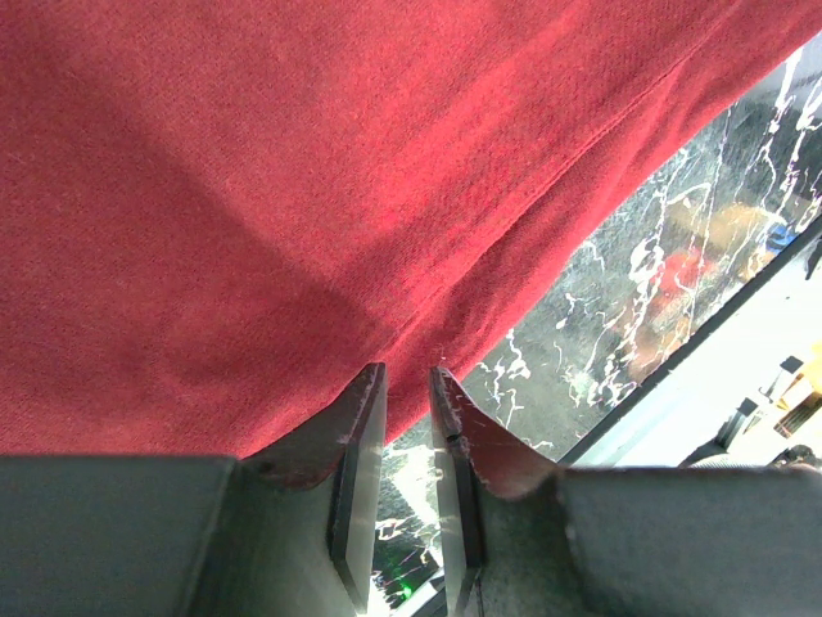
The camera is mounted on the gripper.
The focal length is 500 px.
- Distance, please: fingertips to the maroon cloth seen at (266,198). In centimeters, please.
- 6.6 cm
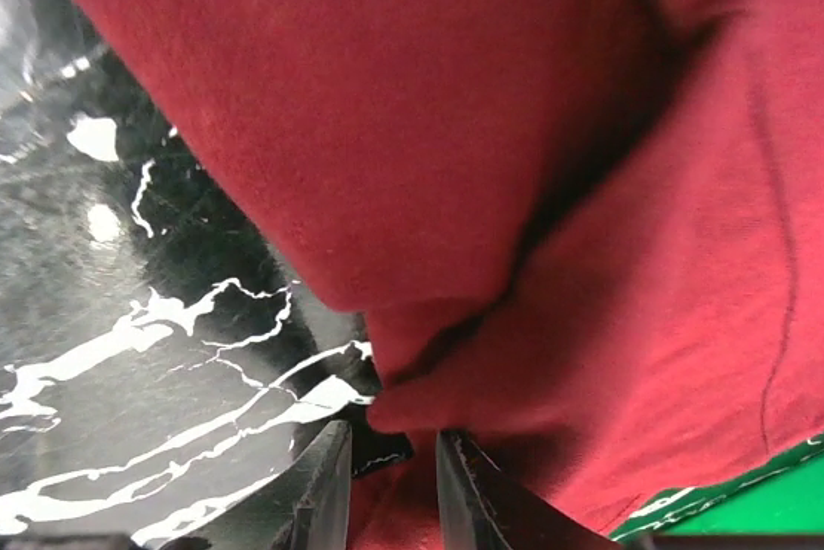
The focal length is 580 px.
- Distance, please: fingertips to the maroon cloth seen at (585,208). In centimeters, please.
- 7.5 cm
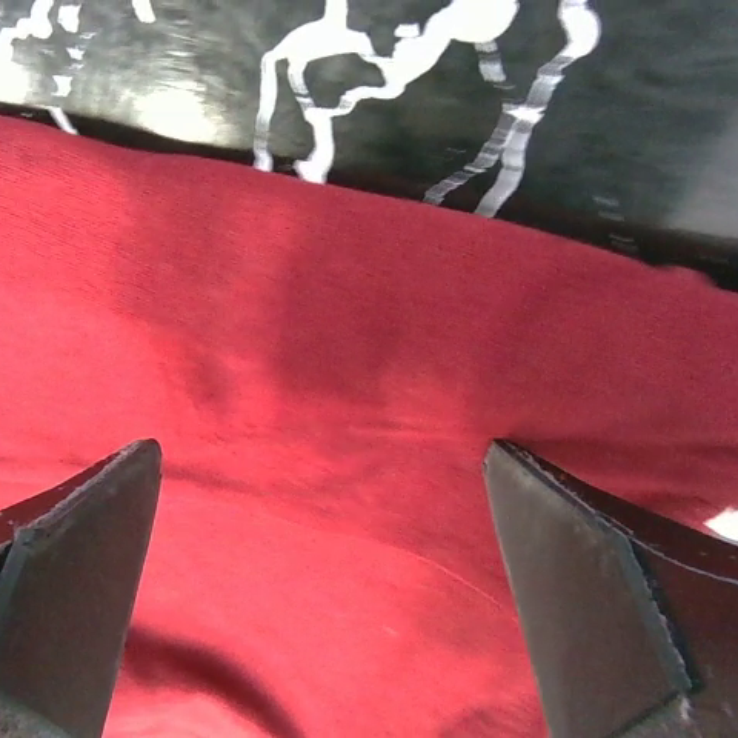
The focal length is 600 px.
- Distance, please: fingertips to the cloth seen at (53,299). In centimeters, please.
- 8.0 cm
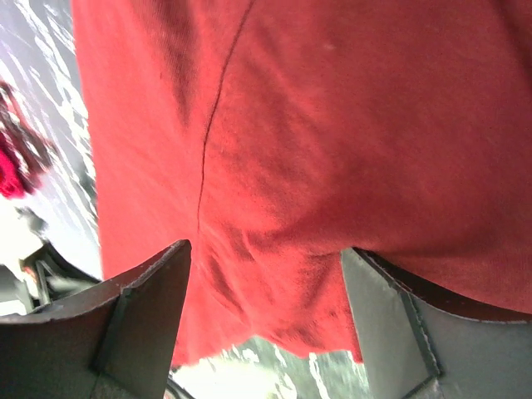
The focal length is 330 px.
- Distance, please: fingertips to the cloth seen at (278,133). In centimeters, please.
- 5.0 cm
